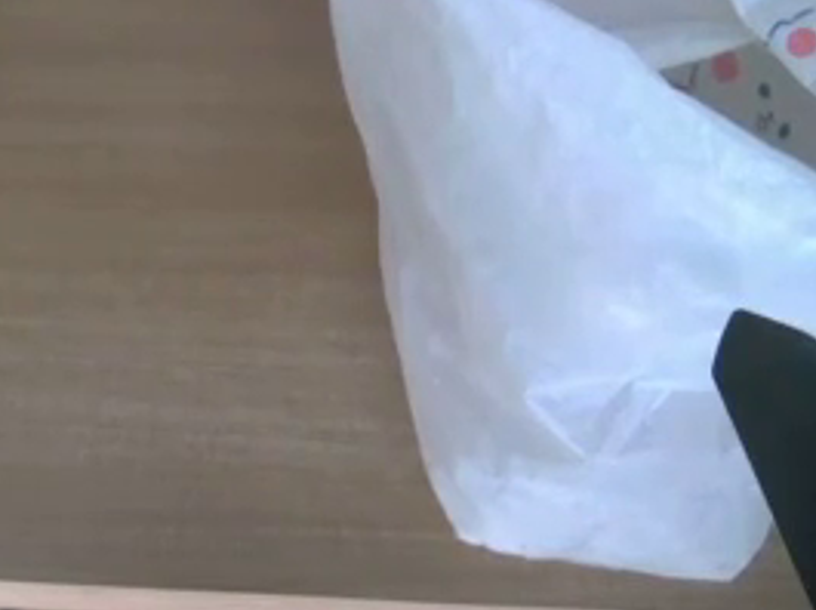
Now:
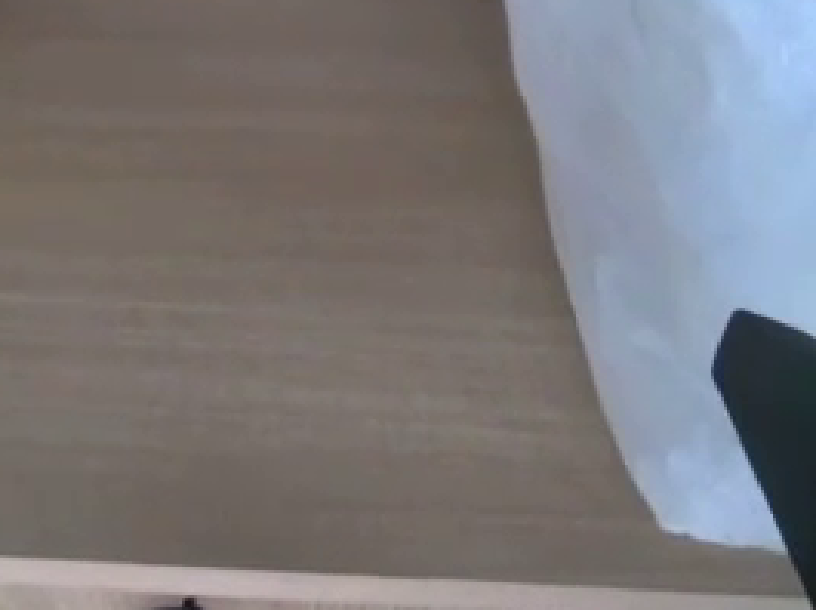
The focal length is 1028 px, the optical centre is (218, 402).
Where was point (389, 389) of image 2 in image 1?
[211, 401]
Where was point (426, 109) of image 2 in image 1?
[280, 120]
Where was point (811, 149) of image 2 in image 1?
[542, 159]
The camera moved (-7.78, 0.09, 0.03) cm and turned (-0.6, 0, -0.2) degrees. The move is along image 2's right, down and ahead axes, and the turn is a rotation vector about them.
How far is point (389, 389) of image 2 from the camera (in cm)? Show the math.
Same point in image 1: (211, 401)
Lens distortion: small
Corrected for the turn = (211, 401) rotated by (0.6, 0, 0.2) degrees = (211, 390)
Shift in x = 211 - 389 = -178 px
Pixels from centre = 211 - 218 = -7 px
Depth = (focal length * move right - pixels from centre * move ahead) / shift = (1028 * (-7.78) - (-7) * 0.03) / (-178) = (-7997.84 - (-0.21)) / (-178) = -7997.63 / (-178) = 44.9 cm
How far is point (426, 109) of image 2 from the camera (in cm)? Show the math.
Same point in image 1: (280, 120)
Lens distortion: small
Corrected for the turn = (280, 120) rotated by (0.6, 0, 0.2) degrees = (281, 109)
Shift in x = 281 - 426 = -145 px
Pixels from centre = 281 - 218 = 63 px
Depth = (focal length * move right - pixels from centre * move ahead) / shift = (1028 * (-7.78) - 63 * 0.03) / (-145) = (-7997.84 - 1.89) / (-145) = -7999.73 / (-145) = 55.2 cm
